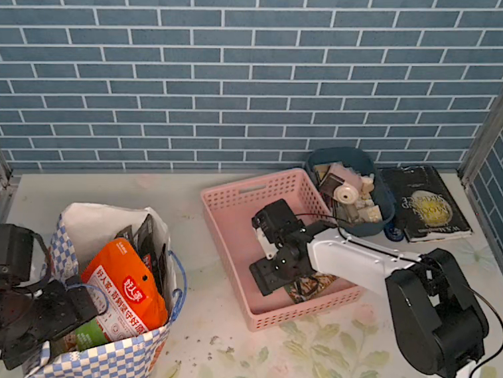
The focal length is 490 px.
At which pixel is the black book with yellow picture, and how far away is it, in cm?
(423, 208), 114.5 cm
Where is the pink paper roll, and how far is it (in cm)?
(346, 194), 110.6 cm
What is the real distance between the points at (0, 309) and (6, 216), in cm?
75.8
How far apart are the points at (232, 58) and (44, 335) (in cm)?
68.3
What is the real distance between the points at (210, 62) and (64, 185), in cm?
48.0
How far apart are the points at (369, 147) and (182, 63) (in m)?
0.516
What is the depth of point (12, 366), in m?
0.648
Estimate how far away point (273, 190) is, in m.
1.146
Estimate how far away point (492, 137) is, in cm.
116.4
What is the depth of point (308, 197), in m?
1.130
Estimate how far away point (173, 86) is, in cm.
107.8
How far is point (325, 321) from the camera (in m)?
0.975
